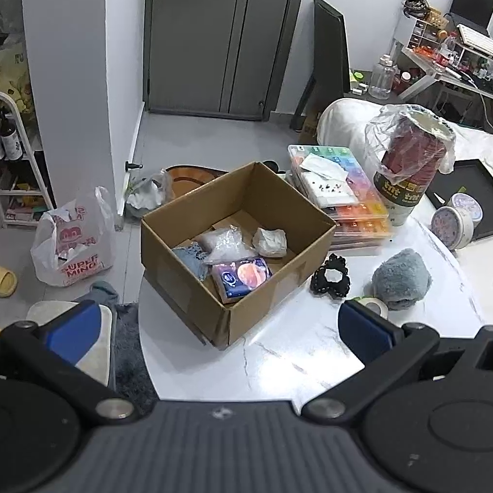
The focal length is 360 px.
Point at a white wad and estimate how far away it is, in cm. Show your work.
Pixel: (270, 242)
Opposite edges: (252, 241), (286, 245)
Span in pixels = sqrt((286 - 252)^2 + (245 - 241)^2) = 34 px
Actual span ≈ 4.9 cm
Distance = focal length * actual span / span in pixels = 360 * 4.9 / 34 = 51.9 cm
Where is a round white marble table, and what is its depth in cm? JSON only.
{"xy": [298, 354], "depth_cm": 42.5}
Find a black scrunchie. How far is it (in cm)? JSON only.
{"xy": [331, 276], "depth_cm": 49.4}
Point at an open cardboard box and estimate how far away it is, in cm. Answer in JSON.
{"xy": [240, 242], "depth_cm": 48.1}
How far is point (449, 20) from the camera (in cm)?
153.3
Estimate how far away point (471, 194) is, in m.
1.145
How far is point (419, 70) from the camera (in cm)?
159.7
